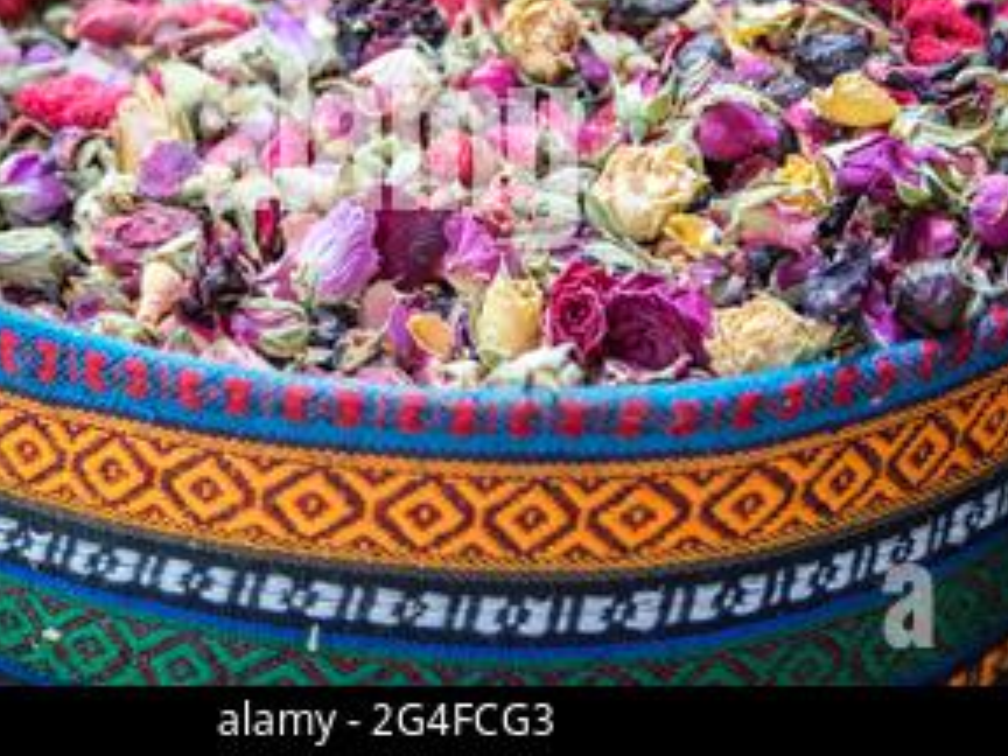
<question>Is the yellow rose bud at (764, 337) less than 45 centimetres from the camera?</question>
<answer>No</answer>
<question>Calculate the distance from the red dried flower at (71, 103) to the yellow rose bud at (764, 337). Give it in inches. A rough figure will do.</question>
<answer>9</answer>
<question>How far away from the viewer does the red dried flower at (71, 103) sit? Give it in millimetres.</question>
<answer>1009</answer>
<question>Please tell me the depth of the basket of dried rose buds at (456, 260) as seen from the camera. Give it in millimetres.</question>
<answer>937</answer>
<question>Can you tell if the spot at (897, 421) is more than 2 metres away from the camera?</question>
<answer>No</answer>
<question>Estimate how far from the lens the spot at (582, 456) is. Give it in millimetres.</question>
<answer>896</answer>
